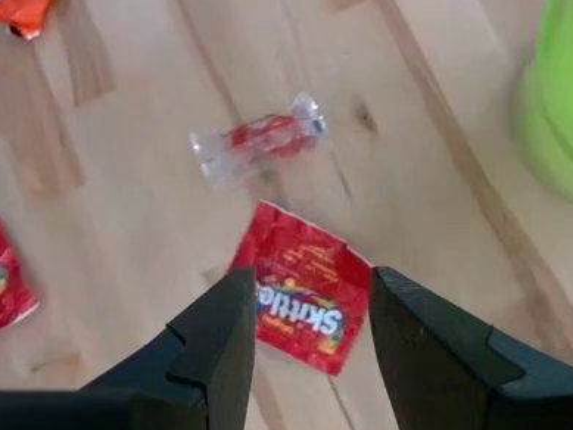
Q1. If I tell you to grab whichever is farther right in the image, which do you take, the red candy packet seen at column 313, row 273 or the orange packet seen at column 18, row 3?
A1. The red candy packet.

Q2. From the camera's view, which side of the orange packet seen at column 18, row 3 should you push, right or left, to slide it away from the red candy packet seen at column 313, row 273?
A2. Right.

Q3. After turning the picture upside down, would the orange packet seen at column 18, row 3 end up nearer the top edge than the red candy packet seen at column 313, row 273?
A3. No.

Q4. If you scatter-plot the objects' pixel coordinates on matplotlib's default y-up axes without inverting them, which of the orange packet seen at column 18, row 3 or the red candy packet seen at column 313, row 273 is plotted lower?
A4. The orange packet.

